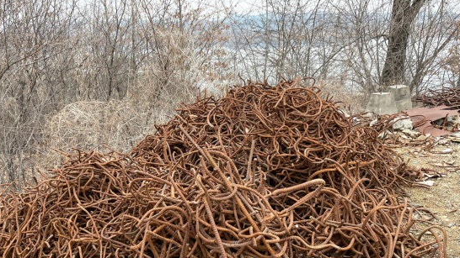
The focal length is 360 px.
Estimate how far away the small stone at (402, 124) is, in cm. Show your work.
Opposite edges: (392, 124), (412, 124)
True span ≈ 28.3 cm
Span in pixels = 412 - 392 = 20 px
Depth = focal length * true span / span in pixels = 360 * 28.3 / 20 = 509.4 cm
